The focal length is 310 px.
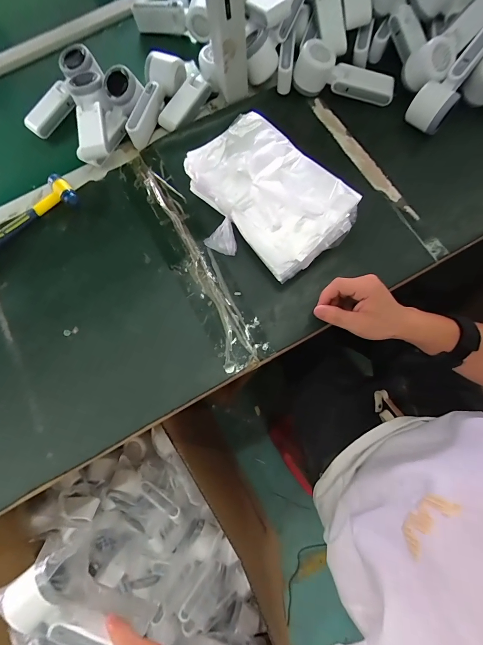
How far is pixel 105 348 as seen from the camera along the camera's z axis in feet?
1.673

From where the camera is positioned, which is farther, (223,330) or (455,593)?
(223,330)

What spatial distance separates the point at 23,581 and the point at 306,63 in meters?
0.823

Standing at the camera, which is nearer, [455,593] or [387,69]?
[455,593]

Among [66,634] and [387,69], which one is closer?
[66,634]

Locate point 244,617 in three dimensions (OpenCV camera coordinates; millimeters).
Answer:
(6, 537, 565)

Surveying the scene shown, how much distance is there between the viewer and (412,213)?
1.566 ft

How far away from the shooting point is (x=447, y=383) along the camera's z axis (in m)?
0.557

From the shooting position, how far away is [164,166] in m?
0.509

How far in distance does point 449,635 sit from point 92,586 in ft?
1.430

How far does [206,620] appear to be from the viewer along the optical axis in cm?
53.3

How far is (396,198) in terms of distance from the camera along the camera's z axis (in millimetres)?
482

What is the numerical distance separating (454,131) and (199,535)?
2.732 ft

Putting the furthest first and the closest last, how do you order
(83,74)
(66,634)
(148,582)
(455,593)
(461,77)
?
(148,582) → (83,74) → (461,77) → (66,634) → (455,593)

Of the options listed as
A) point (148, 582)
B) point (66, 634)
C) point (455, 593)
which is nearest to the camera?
point (455, 593)

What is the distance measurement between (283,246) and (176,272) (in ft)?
0.550

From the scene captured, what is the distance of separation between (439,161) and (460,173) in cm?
4.2

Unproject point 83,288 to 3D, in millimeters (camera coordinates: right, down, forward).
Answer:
(-245, -52, 481)

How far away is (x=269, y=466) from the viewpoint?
108.4cm

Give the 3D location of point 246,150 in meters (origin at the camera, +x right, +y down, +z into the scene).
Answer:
(0.008, -0.251, 0.454)

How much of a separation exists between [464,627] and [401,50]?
0.706 meters

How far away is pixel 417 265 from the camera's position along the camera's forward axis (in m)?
0.744

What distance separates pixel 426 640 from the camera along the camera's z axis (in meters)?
0.203
